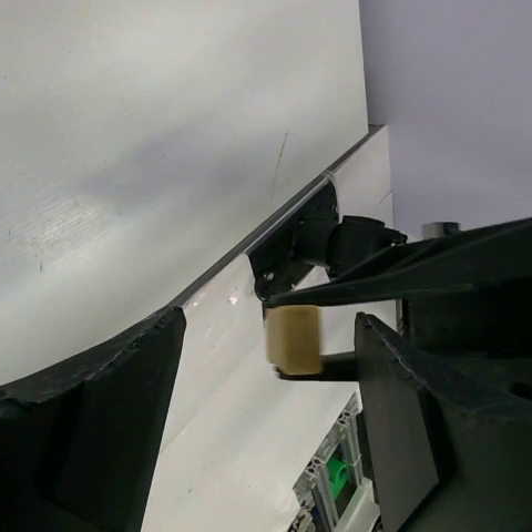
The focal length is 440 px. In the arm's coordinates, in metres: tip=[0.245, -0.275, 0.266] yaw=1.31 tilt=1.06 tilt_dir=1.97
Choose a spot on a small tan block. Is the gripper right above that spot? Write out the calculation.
Small tan block: pixel (293, 338)
Going straight down, the gripper lands at: (266, 318)
Gap right in the image: about -0.003 m
Gap up in the image: about -0.003 m
Image right, in the arm's axes = (cos(yaw), sin(yaw)) = (cos(1.31), sin(1.31)) = (0.258, 0.966)
Image up, in the arm's axes = (-sin(yaw), cos(yaw)) = (-0.966, 0.258)
Move = gap right * image right + gap up * image up = -0.003 * (0.258, 0.966) + (-0.003) * (-0.966, 0.258) = (0.002, -0.004) m
Goal = tip + move = (0.245, -0.275) + (0.002, -0.004) = (0.247, -0.279) m
Distance to move = sqrt(0.002^2 + (-0.004)^2) = 0.004 m
Lined up (within 0.02 m)? 0.004 < 0.02, so yes
